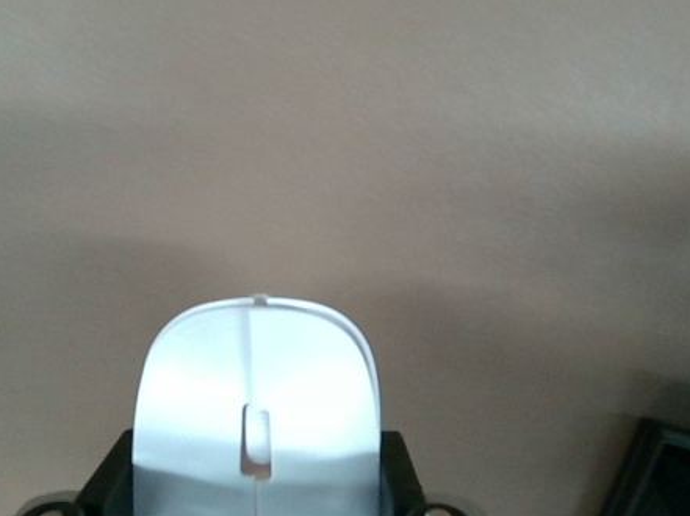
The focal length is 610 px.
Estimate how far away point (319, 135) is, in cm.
23.1
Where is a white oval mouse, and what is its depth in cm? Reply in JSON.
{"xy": [257, 416], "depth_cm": 13.1}
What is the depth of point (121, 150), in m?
0.232
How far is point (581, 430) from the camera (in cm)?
25.4
